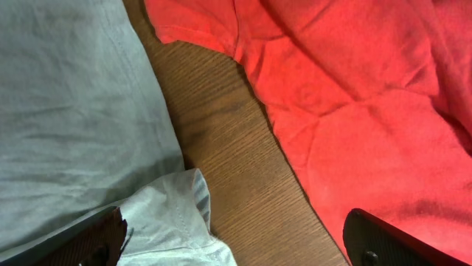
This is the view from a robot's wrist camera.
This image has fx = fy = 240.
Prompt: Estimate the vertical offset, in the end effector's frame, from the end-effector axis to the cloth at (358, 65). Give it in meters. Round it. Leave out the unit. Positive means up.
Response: 0.04

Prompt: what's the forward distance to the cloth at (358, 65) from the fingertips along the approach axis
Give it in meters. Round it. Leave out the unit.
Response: 0.11

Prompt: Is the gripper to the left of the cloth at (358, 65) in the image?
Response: yes

